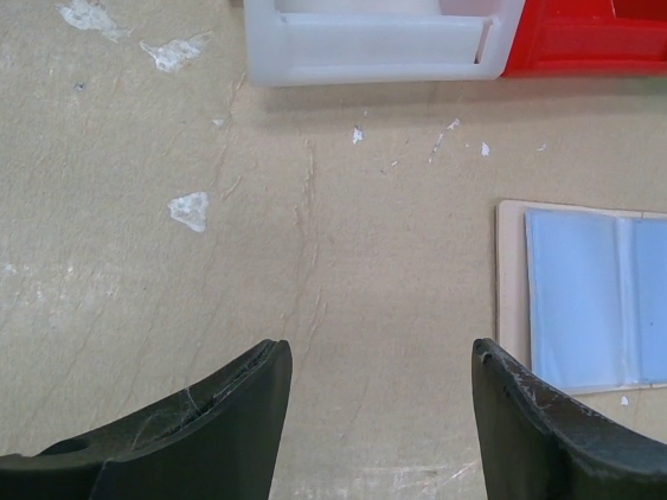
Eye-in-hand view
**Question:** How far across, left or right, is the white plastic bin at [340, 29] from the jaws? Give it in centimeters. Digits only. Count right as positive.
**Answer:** -1.8

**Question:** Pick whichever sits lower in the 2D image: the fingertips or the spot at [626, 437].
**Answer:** the spot at [626, 437]

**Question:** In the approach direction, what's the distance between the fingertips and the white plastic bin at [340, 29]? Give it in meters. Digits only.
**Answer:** 0.121

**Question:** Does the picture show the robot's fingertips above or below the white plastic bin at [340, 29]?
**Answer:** below

